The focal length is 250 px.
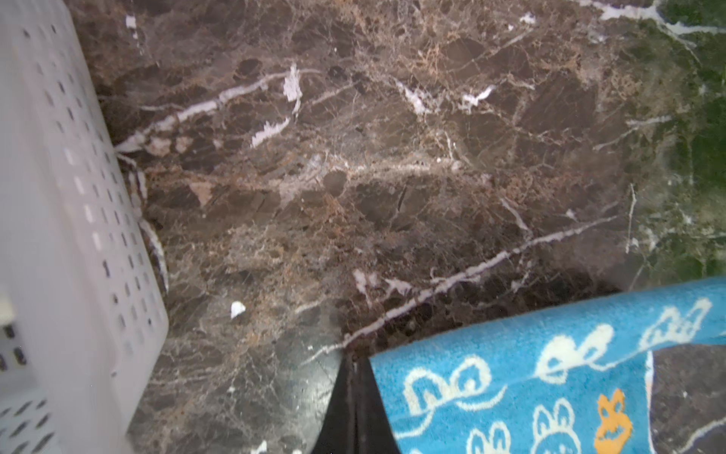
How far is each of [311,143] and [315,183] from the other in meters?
0.03

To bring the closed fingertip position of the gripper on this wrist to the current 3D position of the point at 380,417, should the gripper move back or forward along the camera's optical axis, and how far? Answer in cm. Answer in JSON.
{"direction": "back", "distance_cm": 2.8}

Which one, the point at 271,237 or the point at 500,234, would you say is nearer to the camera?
the point at 271,237

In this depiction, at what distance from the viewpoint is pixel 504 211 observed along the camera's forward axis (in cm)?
19.7

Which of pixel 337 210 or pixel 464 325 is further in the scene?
pixel 464 325

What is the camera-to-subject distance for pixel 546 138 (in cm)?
20.0

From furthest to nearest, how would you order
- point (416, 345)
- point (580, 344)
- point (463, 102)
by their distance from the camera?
point (463, 102) → point (580, 344) → point (416, 345)

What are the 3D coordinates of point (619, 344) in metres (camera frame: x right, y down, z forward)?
(0.168, 0.069, 0.160)

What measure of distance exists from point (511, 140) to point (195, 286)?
0.806 feet

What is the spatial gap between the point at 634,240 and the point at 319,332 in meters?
0.28

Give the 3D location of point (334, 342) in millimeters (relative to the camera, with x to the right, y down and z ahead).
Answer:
(-13, 77, 181)

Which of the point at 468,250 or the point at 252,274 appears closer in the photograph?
the point at 252,274

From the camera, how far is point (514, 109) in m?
0.19

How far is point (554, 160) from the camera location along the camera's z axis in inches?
7.94

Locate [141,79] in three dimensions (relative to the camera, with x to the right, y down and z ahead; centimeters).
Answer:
(-12.7, -8.3, 15.3)

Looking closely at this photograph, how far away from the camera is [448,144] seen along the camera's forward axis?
0.19m

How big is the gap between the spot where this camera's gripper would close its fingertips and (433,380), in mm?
55

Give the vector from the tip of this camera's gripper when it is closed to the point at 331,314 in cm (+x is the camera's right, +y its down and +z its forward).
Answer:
(-1.5, 0.7, 8.6)

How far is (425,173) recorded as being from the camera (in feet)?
0.61

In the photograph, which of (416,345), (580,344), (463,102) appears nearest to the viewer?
(416,345)

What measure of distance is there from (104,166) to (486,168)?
23.5 cm

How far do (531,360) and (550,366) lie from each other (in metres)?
0.02

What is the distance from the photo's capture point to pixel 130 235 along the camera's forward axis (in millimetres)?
136

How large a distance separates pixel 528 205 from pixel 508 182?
2.5 cm

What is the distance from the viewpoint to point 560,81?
19.9cm

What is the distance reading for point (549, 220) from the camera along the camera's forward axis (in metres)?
0.20

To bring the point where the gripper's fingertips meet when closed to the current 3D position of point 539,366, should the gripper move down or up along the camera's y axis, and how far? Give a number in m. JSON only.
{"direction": "down", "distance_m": 0.025}
